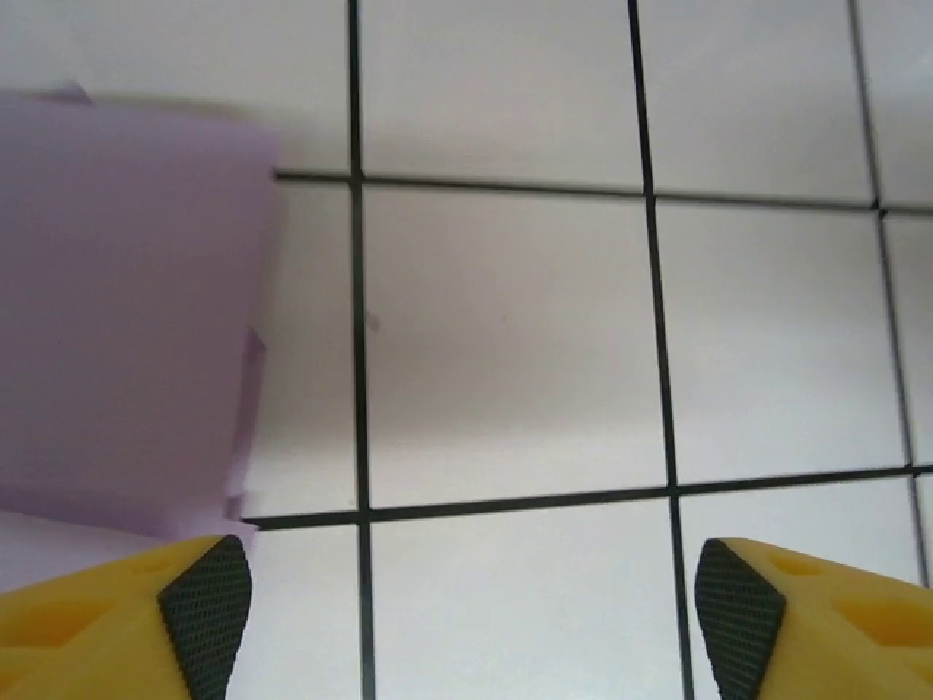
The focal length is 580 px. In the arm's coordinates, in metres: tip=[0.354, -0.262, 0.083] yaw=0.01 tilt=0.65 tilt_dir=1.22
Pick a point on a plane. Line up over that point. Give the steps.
Plane: at (133, 306)
Where the gripper would land: (402, 506)
Gap right in the picture ≈ -0.075 m
Gap up in the picture ≈ 0.055 m
Picture right, in the arm's axes = (cos(yaw), sin(yaw)) = (cos(0.01), sin(0.01)) = (1.000, 0.010)
Picture up, in the arm's axes = (-sin(yaw), cos(yaw)) = (-0.010, 1.000)
Move = gap right × picture right + gap up × picture up = -0.075 × (1.000, 0.010) + 0.055 × (-0.010, 1.000) = (-0.076, 0.054) m
Target = tip + move = (0.354, -0.262) + (-0.076, 0.054) = (0.278, -0.208) m
Length of the move = √((-0.076)² + 0.054²) = 0.093 m
Lined up before moving (within 0.02 m)? 0.093 ≥ 0.02, so no
